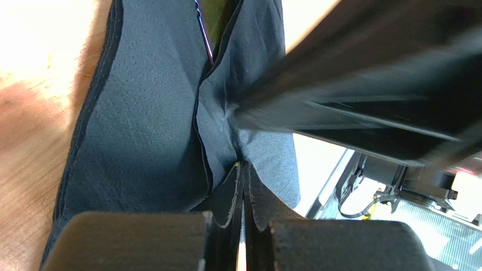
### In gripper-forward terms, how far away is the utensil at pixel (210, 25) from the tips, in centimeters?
1.9

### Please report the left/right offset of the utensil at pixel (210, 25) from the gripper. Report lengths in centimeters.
1.3 left

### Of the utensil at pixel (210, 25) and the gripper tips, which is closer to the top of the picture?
the utensil at pixel (210, 25)

